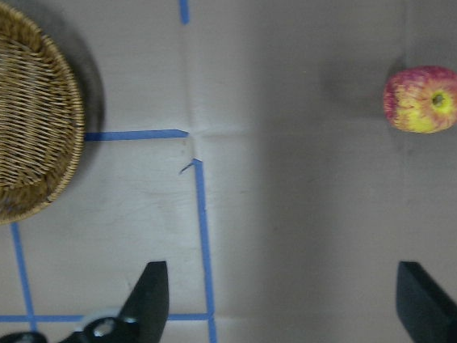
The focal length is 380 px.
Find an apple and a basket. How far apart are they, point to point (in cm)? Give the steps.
Apple: pixel (425, 98), depth ≈ 36.0 cm
Basket: pixel (32, 99), depth ≈ 43.4 cm
Offset across the image ≈ 41.7 cm
Depth offset = 43.4 - 36.0 = 7.4 cm
Total distance = sqrt(offset across the image^2 + depth offset^2) = sqrt(41.7^2 + 7.4^2) = 42.4 cm
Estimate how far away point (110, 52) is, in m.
0.423
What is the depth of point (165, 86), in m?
0.429
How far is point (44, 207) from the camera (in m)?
0.427
